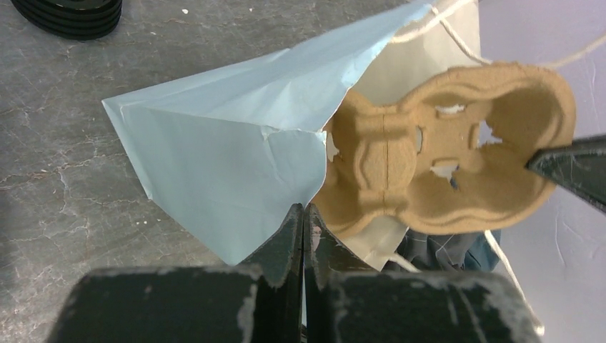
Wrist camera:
the surface at (228, 183) range from camera = 18.4 cm
farther item, the surface at (233, 169) vs the surface at (95, 16) = The surface at (95, 16)
the surface at (370, 118) compared to the surface at (76, 63), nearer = The surface at (370, 118)
depth at the surface at (521, 166) = 19.5 cm
the surface at (91, 66) distance from viewpoint = 32.5 cm
